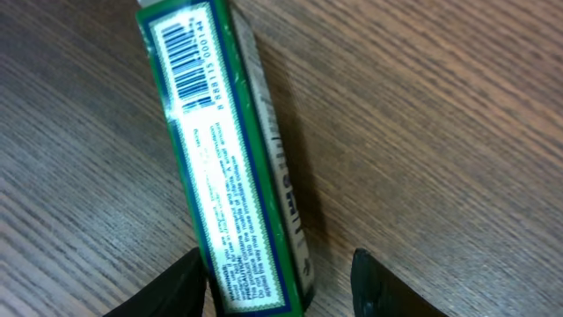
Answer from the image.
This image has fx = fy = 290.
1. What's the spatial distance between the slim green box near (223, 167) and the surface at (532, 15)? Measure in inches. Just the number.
4.4
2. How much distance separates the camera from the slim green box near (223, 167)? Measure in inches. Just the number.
3.0
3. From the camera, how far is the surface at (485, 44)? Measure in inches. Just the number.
3.8
